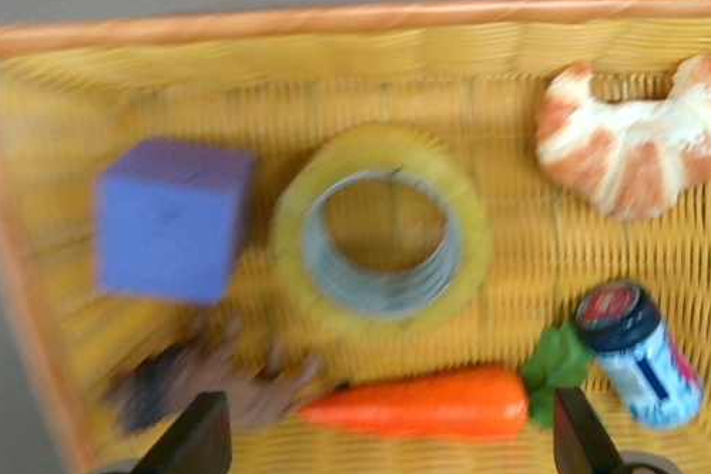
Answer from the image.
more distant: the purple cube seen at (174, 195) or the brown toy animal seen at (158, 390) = The brown toy animal
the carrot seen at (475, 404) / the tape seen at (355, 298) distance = 10.3cm
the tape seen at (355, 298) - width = 11.2cm
